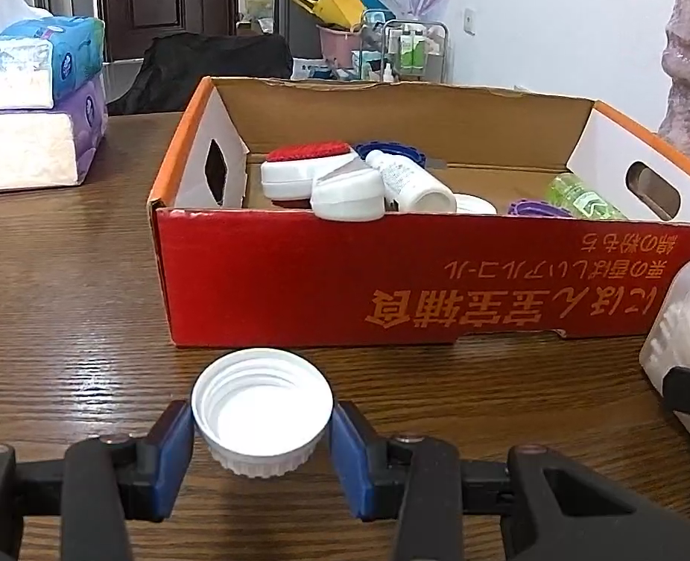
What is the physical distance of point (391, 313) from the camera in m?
0.25

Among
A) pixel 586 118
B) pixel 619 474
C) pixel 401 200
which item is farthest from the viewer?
pixel 586 118

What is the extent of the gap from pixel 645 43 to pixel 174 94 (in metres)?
1.35

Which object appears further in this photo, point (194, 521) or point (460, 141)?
point (460, 141)

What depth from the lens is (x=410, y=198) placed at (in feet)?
0.90

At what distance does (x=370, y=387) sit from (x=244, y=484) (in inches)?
2.85

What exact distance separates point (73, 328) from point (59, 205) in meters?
0.15

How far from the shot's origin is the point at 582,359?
0.853 feet

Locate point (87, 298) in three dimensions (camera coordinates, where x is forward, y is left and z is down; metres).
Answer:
(0.272, 0.135, 0.010)

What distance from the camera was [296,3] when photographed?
101.09 inches

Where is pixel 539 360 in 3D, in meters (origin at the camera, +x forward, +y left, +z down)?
(0.258, -0.095, 0.038)

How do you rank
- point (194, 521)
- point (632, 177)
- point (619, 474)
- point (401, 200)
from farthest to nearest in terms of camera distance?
point (632, 177)
point (401, 200)
point (619, 474)
point (194, 521)

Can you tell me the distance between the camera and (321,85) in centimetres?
40.7

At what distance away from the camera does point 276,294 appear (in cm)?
23.1

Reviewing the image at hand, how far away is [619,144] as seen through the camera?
1.321 ft

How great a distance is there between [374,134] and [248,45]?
52.72 inches

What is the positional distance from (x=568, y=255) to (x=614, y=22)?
110.1cm

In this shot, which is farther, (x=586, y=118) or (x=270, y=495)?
(x=586, y=118)

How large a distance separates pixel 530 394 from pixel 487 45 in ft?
5.54

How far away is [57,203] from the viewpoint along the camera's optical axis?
1.190 ft

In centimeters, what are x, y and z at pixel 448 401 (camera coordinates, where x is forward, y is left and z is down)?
(23.3, -4.5, 5.1)

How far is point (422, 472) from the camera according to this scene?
0.09 m

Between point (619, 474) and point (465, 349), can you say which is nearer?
point (619, 474)
